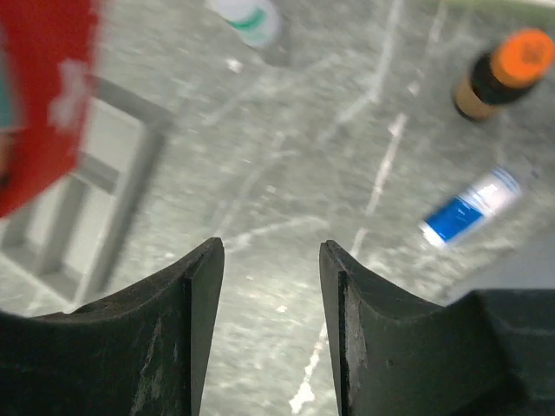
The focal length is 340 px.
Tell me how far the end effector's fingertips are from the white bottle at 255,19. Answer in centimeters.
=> 23.3
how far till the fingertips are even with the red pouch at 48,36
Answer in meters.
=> 0.048
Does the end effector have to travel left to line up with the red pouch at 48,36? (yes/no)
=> yes
